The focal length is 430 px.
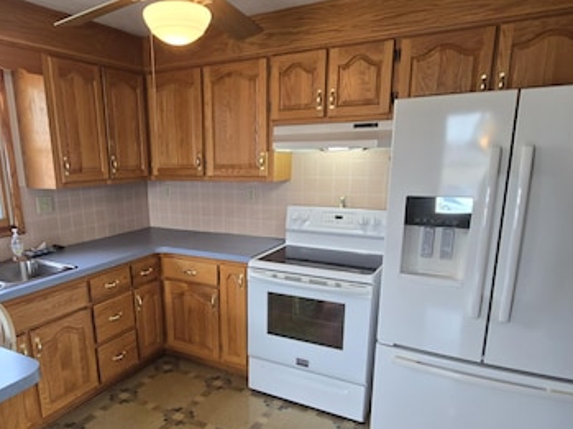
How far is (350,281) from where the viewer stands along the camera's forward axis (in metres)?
2.33

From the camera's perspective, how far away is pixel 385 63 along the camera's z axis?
2542 millimetres

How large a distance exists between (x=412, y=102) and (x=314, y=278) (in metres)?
0.99

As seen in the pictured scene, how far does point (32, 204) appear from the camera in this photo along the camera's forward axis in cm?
263

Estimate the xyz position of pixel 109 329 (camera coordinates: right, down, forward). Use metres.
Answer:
(-1.13, 0.73, 2.53)

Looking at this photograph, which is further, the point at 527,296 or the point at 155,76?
the point at 155,76

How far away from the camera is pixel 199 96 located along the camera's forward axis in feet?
9.98

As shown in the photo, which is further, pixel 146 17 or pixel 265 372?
pixel 265 372

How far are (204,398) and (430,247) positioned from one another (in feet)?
5.33

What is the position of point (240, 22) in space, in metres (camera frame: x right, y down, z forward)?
(-0.21, -0.80, 1.91)

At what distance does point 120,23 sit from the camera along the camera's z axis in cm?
282

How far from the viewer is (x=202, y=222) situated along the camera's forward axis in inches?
136

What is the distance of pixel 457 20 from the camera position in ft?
7.77

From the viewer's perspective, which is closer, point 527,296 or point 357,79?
point 527,296

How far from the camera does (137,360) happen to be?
2767mm

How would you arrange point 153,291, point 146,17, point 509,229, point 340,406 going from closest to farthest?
point 146,17 < point 509,229 < point 340,406 < point 153,291

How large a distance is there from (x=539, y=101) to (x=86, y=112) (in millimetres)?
2427

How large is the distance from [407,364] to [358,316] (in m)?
0.36

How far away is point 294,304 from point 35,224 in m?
1.77

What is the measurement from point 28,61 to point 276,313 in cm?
204

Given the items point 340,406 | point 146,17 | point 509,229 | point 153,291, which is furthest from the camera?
point 153,291

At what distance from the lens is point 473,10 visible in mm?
2337

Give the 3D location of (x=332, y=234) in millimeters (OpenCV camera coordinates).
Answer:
(265, 141, 2772)
